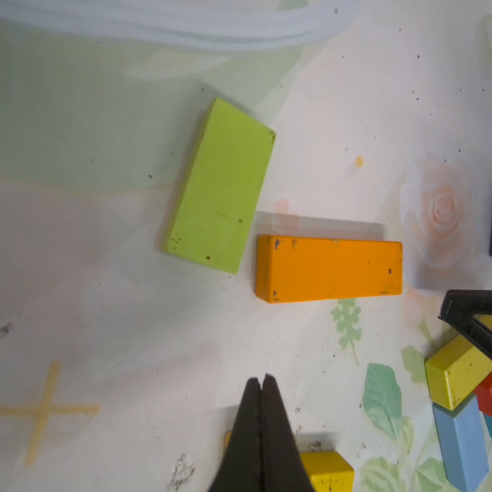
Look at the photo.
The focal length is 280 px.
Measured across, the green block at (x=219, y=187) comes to 30 millimeters.
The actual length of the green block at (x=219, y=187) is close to 61 millimeters.
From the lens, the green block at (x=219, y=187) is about 110 millimeters away.
